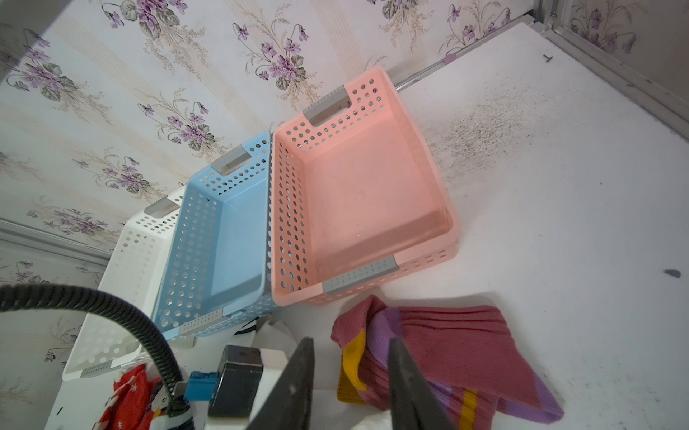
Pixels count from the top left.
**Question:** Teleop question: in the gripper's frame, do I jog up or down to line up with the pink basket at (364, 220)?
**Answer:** It's down in the gripper's frame.

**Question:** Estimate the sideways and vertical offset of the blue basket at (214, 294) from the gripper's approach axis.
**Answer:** Go 0.242 metres to the left and 0.228 metres down.

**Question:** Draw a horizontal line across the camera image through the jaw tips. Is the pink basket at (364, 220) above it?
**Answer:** Yes.

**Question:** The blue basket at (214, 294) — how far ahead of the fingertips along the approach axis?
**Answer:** Roughly 0.263 metres.

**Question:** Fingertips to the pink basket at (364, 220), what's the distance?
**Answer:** It's 0.265 metres.

